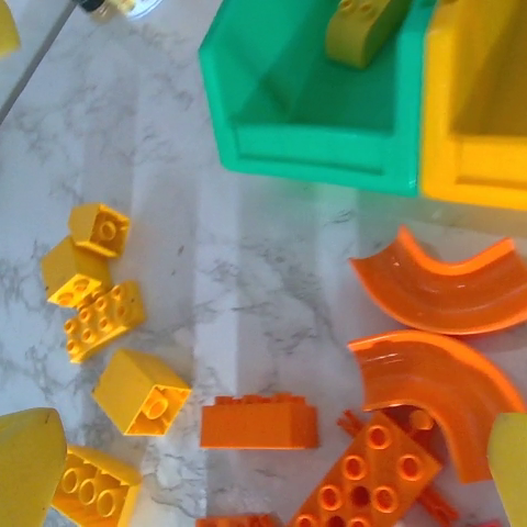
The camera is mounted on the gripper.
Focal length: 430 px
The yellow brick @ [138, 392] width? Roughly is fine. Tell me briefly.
Looks like 5 cm.
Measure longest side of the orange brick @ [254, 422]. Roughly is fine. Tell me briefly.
It's about 5 cm long.
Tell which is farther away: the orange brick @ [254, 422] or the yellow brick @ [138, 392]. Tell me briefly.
The yellow brick, I'd say.
